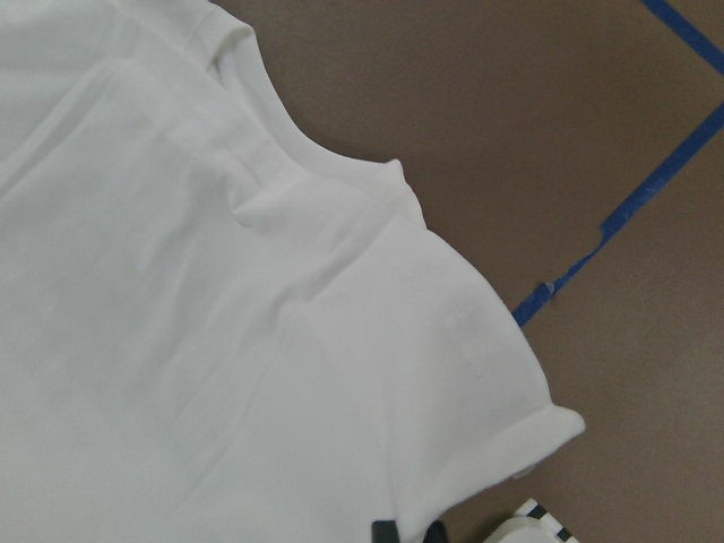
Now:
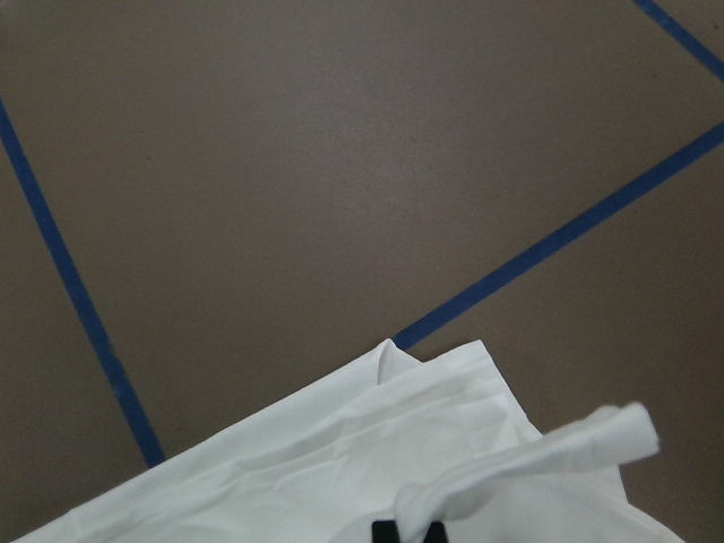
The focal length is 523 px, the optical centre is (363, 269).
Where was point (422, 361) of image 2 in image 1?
out of view
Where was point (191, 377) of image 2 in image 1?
out of view
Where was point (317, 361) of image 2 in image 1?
out of view
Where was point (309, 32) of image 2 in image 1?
out of view
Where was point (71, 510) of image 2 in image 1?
out of view
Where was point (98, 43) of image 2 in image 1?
out of view
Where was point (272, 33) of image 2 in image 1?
out of view
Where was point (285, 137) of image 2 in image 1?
out of view
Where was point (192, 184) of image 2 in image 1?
out of view
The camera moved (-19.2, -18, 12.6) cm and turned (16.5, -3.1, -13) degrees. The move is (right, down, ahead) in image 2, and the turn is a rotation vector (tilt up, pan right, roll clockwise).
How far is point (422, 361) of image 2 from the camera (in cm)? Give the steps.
In image 1: out of view, so can't triangulate
Depth ≈ 27.3 cm
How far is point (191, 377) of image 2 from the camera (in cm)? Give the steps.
In image 1: out of view, so can't triangulate
Depth ≈ 28.0 cm
